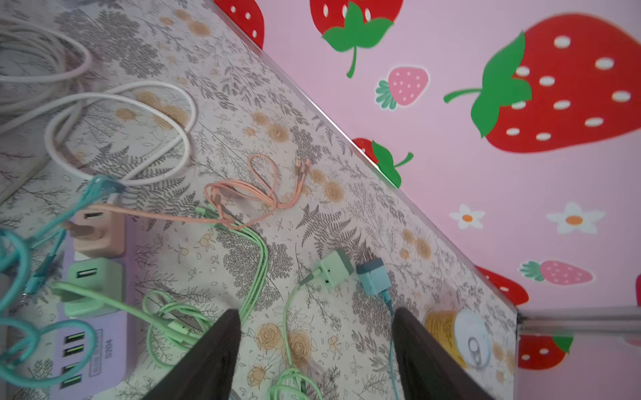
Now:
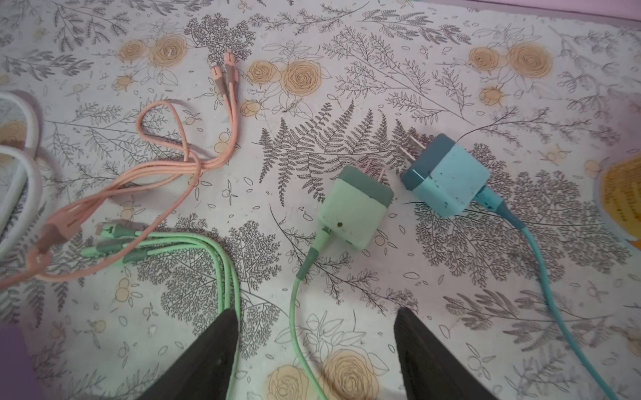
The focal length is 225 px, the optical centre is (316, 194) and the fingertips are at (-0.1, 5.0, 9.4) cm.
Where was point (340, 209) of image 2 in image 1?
[331, 264]
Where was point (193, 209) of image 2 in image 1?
[258, 221]
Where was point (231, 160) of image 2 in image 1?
[287, 209]
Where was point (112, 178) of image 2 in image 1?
[223, 177]
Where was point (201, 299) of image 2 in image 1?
[245, 268]
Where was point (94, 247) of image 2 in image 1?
[203, 209]
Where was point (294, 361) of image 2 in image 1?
[277, 324]
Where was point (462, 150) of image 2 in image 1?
[385, 269]
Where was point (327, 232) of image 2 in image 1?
[320, 271]
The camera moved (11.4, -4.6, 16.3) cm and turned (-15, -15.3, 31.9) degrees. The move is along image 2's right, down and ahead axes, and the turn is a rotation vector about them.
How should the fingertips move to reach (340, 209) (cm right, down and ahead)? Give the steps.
Same point in image 1: (331, 264)
Lens distortion: small
Without the rotation = (331, 264) rotated by (15, 15.3, -31.9) degrees = (410, 173)
Shift in x = 410 - 340 = 70 px
Pixels from centre = 410 - 316 = 94 px
Depth = (focal length * move right - pixels from centre * move ahead) / shift = (225 * 11.4 - 94 * 16.3) / 70 = (2565 - 1532.2) / 70 = 1032.8 / 70 = 14.8 cm
Right of the camera = (x - centre x) * depth / focal length = (340 - 316) * 14.8 / 225 = 1.6 cm
Down from the camera = (y - centre y) * depth / focal length = (209 - 194) * 14.8 / 225 = 1.0 cm
From the fingertips = (right, down, depth) - fingertips = (1.6, 1.0, 14.8) - (-0.1, 5.0, 9.4) = (1.7, -4.0, 5.4) cm
Between the fingers? no
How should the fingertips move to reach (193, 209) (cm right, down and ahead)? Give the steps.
Same point in image 1: (258, 221)
Lens distortion: small
Without the rotation = (258, 221) rotated by (15, 15.3, -31.9) degrees = (323, 174)
Shift in x = 323 - 193 = 130 px
Pixels from centre = 323 - 316 = 7 px
Depth = (focal length * move right - pixels from centre * move ahead) / shift = (225 * 11.4 - 7 * 16.3) / 130 = (2565 - 114.1) / 130 = 2450.9 / 130 = 18.9 cm
Right of the camera ~ -10.4 cm
Down from the camera ~ 1.1 cm
From the fingertips = (right, down, depth) - fingertips = (-10.4, 1.1, 18.9) - (-0.1, 5.0, 9.4) = (-10.3, -3.9, 9.5) cm
Between the fingers? no
